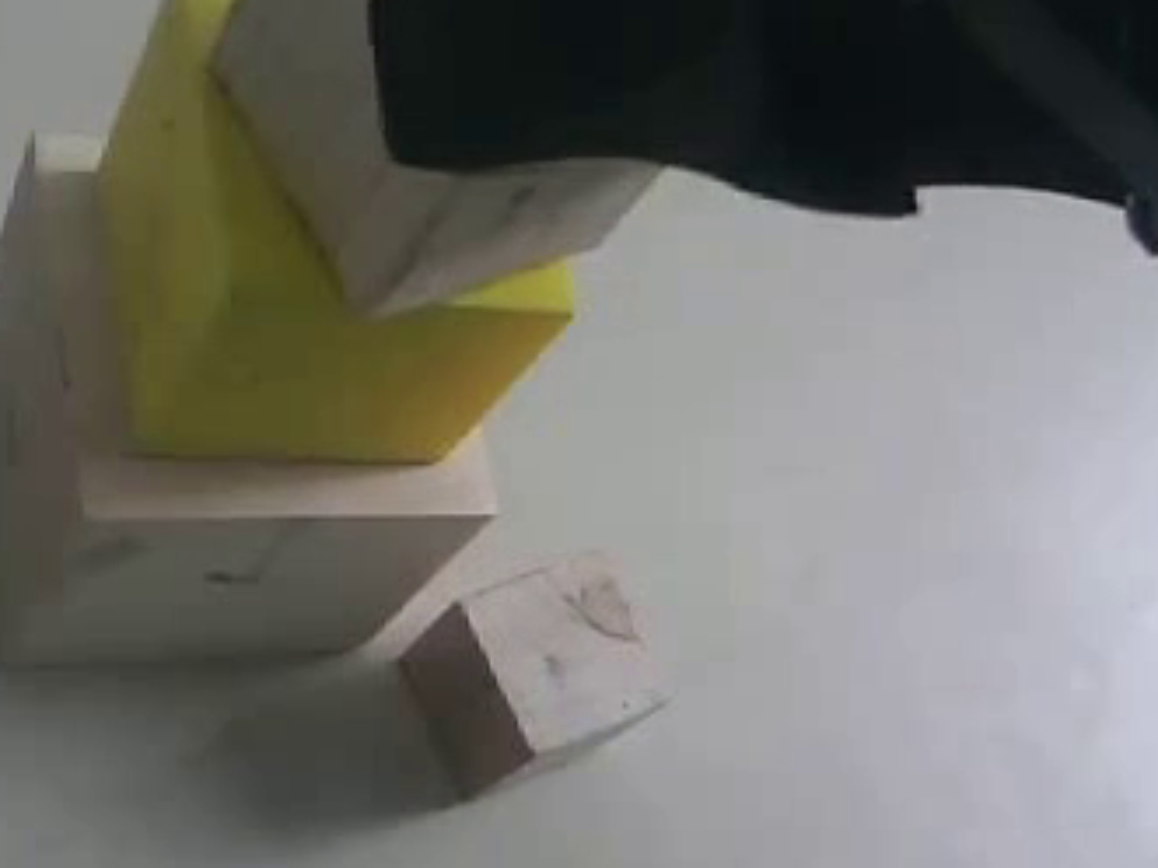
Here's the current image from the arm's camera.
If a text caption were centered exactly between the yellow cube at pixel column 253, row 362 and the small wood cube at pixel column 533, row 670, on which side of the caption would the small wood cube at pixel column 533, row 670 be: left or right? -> right
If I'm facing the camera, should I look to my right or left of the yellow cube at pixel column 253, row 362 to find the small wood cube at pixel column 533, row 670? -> left
